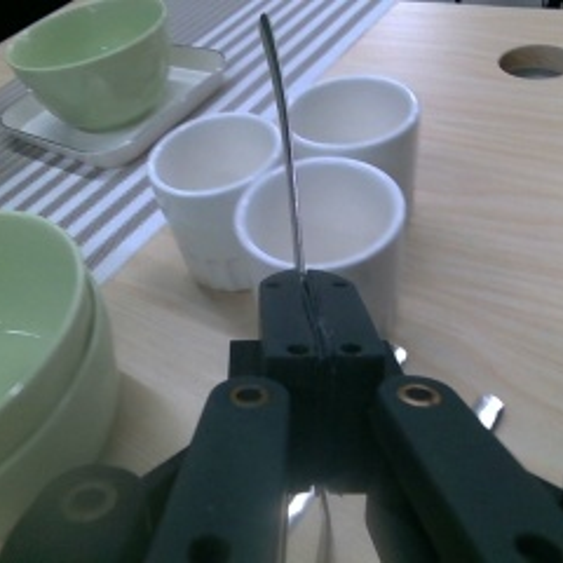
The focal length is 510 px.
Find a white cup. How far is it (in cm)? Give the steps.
Location: (221, 148)
Edges: (188, 267), (226, 112)
Apparent span = √((226 - 188)² + (267 - 112)²) = 160 px
Actual span ≈ 7.7 cm
Depth = focal length × actual span / apparent span = 510 × 7.7 / 160 = 24.5 cm
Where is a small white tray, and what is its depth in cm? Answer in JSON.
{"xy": [106, 148], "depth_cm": 37.7}
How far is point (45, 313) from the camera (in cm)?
22.1
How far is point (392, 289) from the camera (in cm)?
20.1
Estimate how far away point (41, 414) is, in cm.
15.1
